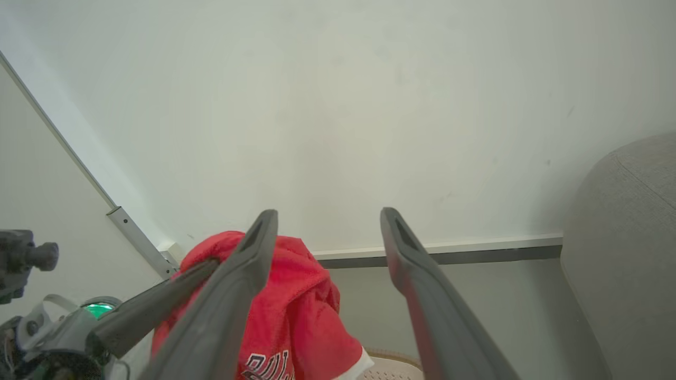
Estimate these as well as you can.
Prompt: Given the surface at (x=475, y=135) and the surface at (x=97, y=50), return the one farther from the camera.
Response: surface at (x=97, y=50)

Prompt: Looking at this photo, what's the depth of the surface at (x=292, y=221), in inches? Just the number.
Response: 27.9

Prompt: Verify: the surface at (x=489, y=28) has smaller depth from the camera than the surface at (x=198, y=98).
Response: Yes

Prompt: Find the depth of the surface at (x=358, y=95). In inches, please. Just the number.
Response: 19.0

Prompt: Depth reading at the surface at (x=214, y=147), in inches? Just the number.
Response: 25.0

